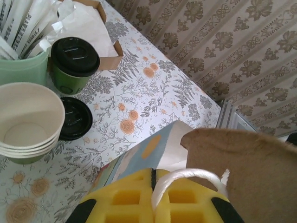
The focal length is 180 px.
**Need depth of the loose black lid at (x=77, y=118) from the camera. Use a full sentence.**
The image puts the loose black lid at (x=77, y=118) at a depth of 38.8 centimeters.

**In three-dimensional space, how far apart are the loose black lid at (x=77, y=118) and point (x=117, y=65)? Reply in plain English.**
Straight-line distance, the loose black lid at (x=77, y=118) to point (x=117, y=65): 20.2 centimeters.

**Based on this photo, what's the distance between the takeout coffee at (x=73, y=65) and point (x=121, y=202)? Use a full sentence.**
Taking depth into account, the takeout coffee at (x=73, y=65) and point (x=121, y=202) are 30.5 centimeters apart.

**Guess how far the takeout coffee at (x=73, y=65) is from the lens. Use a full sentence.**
From the viewpoint of this photo, the takeout coffee at (x=73, y=65) is 32.3 centimeters away.

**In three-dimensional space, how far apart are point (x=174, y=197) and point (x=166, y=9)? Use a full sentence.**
The distance from point (x=174, y=197) to point (x=166, y=9) is 69.6 centimeters.

